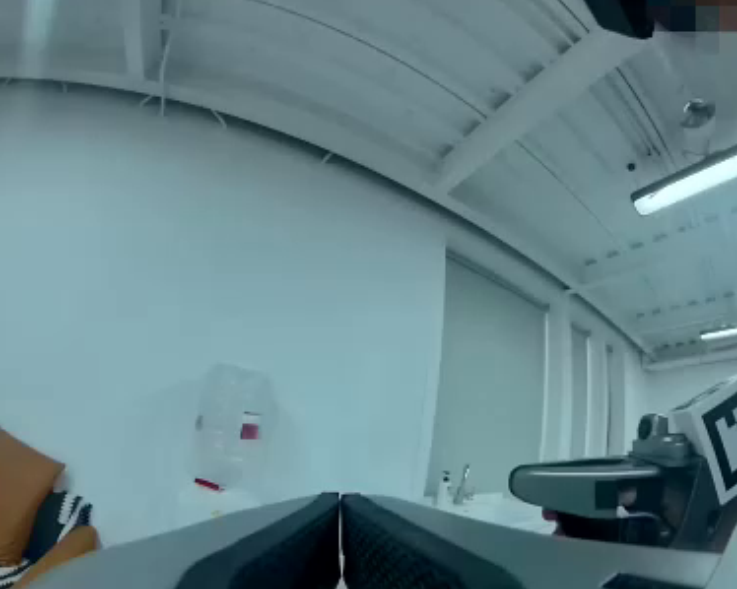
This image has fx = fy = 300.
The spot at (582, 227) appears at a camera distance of 2392 millimetres.
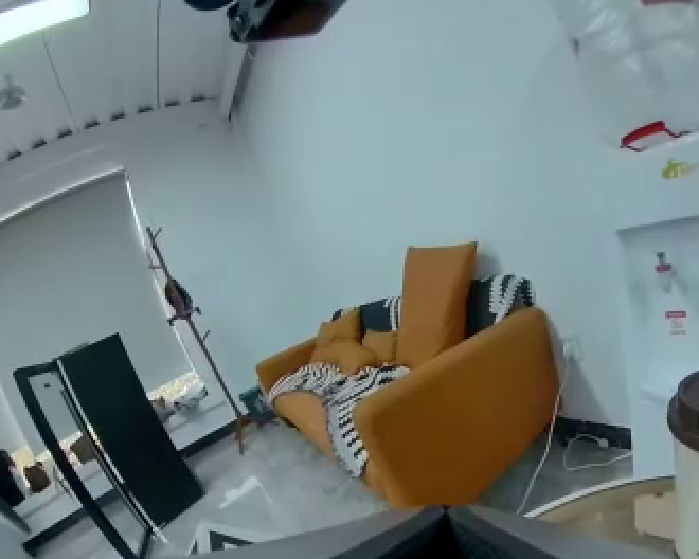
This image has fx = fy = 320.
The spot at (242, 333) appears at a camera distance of 2936 millimetres.
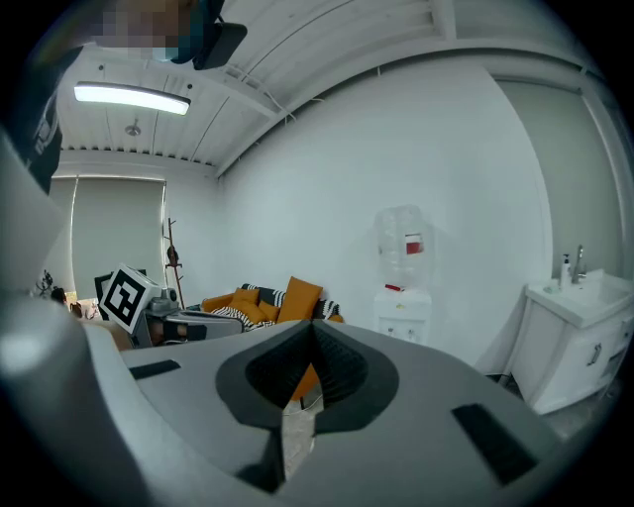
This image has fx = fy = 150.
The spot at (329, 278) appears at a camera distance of 1307 millimetres.
